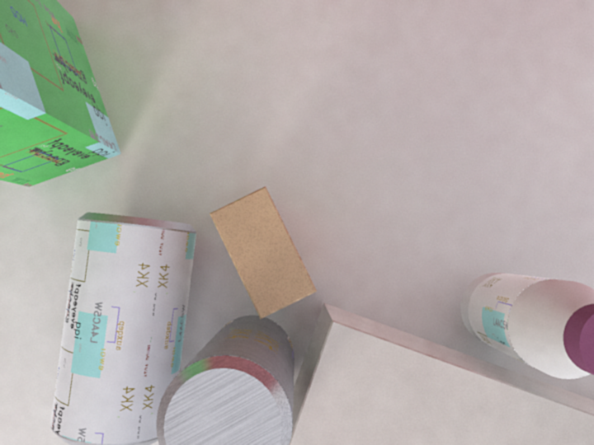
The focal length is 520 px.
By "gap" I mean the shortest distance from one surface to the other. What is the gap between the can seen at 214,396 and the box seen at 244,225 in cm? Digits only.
0.9
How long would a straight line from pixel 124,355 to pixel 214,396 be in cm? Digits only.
9.0
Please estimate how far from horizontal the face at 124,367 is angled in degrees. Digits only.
19
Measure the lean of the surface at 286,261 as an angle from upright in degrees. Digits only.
90
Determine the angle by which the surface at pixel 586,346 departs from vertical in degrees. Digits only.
90
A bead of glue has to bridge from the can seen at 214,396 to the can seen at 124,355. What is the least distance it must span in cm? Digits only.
1.3
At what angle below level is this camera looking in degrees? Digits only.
87
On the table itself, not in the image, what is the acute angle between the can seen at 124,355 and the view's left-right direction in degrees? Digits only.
84
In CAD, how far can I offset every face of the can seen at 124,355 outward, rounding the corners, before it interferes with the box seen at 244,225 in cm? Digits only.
1.7
